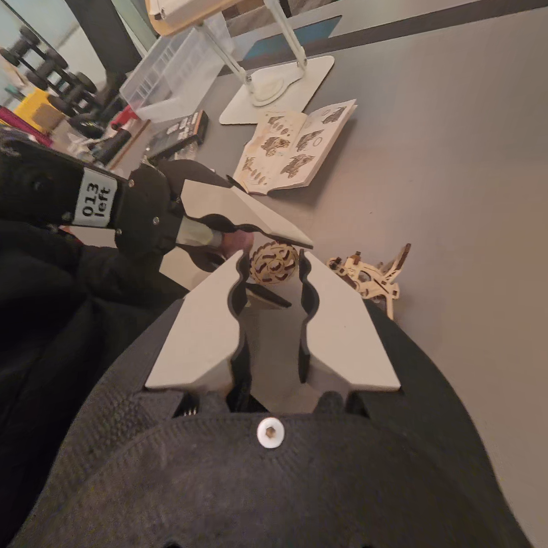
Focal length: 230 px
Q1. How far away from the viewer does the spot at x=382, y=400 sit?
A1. 5.9 cm

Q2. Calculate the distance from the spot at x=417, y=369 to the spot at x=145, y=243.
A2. 18.5 cm

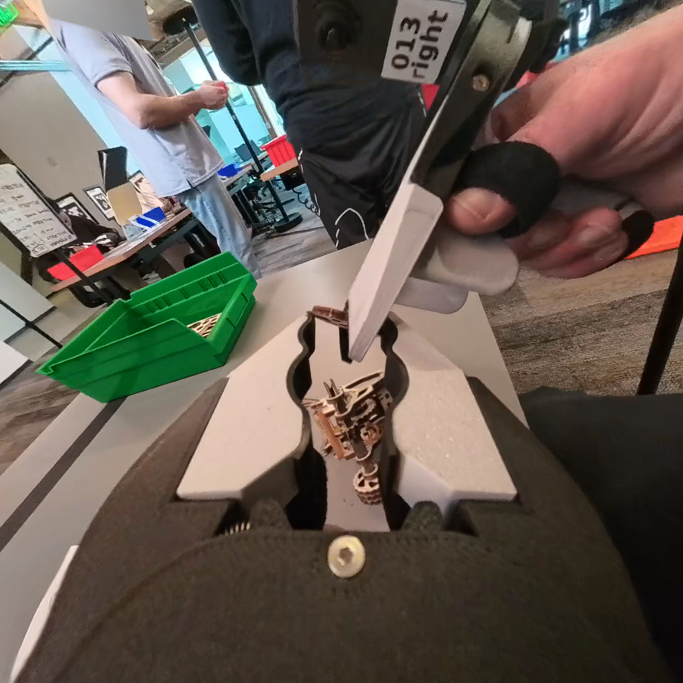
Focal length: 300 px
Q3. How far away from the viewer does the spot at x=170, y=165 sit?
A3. 145.7 cm

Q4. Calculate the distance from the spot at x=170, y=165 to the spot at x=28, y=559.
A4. 161.9 cm

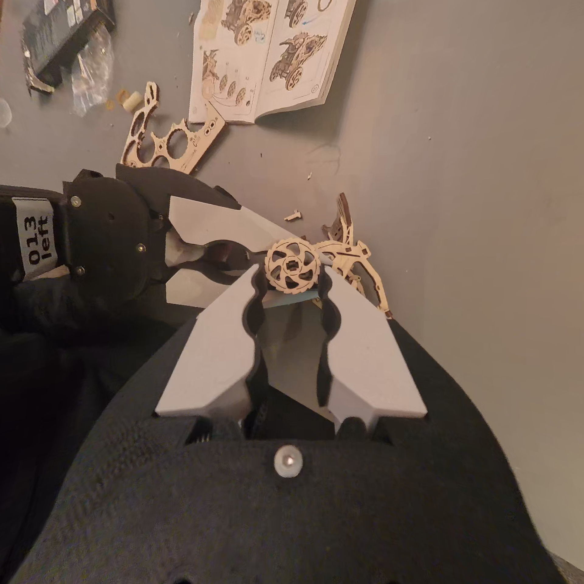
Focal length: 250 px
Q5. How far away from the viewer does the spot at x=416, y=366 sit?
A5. 7.5 cm

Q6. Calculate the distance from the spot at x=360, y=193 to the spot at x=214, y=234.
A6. 13.0 cm

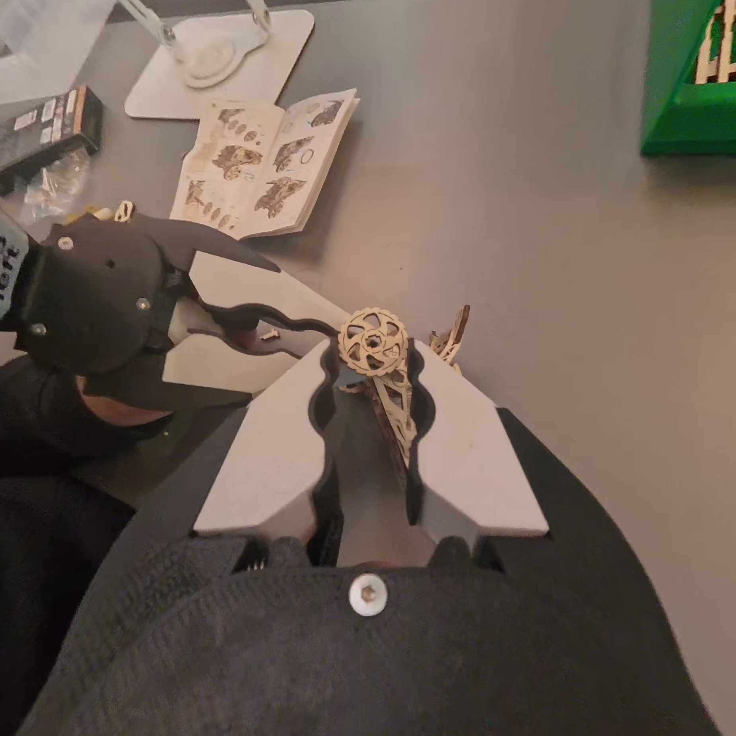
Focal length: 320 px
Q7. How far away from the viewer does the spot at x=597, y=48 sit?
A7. 27.7 cm

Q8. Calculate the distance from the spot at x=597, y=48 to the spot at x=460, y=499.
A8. 40.9 cm

